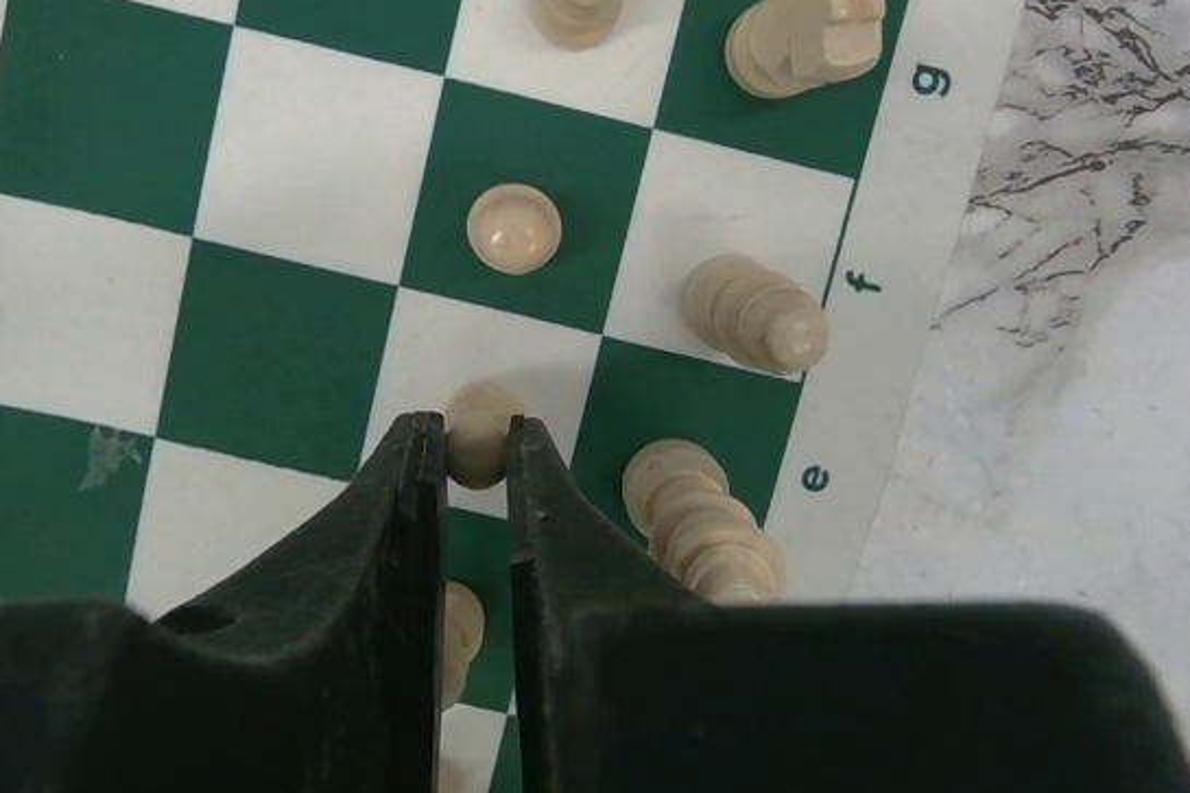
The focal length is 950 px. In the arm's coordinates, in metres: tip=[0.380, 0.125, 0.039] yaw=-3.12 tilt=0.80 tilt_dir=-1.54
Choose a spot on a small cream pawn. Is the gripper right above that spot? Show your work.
Small cream pawn: pixel (477, 422)
Where the gripper would land: (484, 414)
Offset right in the image ≈ -0.001 m
Offset up in the image ≈ 0.003 m
Image right, in the arm's axes = (cos(yaw), sin(yaw)) = (cos(-3.12), sin(-3.12)) = (-1.000, -0.022)
Image up, in the arm's axes = (-sin(yaw), cos(yaw)) = (0.022, -1.000)
Move = offset right × image right + offset up × image up = -0.001 × (-1.000, -0.022) + 0.003 × (0.022, -1.000) = (0.001, -0.003) m
Target = tip + move = (0.380, 0.125) + (0.001, -0.003) = (0.381, 0.122) m
Length of the move = √(0.001² + (-0.003)²) = 0.003 m
Lined up (within 0.02 m)? 0.003 < 0.02, so yes
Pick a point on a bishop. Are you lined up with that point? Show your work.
Bishop: pixel (752, 315)
Where the gripper would land: (484, 414)
Offset right in the image ≈ 0.039 m
Offset up in the image ≈ 0.020 m
Image right, in the arm's axes = (cos(yaw), sin(yaw)) = (cos(-3.12), sin(-3.12)) = (-1.000, -0.022)
Image up, in the arm's axes = (-sin(yaw), cos(yaw)) = (0.022, -1.000)
Move = offset right × image right + offset up × image up = 0.039 × (-1.000, -0.022) + 0.020 × (0.022, -1.000) = (-0.039, -0.021) m
Target = tip + move = (0.380, 0.125) + (-0.039, -0.021) = (0.341, 0.104) m
Length of the move = √((-0.039)² + (-0.021)²) = 0.044 m
Lined up (within 0.02 m)? 0.044 ≥ 0.02, so no
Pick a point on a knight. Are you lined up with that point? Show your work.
Knight: pixel (811, 27)
Where the gripper would land: (484, 414)
Offset right in the image ≈ 0.047 m
Offset up in the image ≈ 0.060 m
Image right, in the arm's axes = (cos(yaw), sin(yaw)) = (cos(-3.12), sin(-3.12)) = (-1.000, -0.022)
Image up, in the arm's axes = (-sin(yaw), cos(yaw)) = (0.022, -1.000)
Move = offset right × image right + offset up × image up = 0.047 × (-1.000, -0.022) + 0.060 × (0.022, -1.000) = (-0.046, -0.061) m
Target = tip + move = (0.380, 0.125) + (-0.046, -0.061) = (0.334, 0.064) m
Length of the move = √((-0.046)² + (-0.061)²) = 0.076 m
Lined up (within 0.02 m)? 0.076 ≥ 0.02, so no
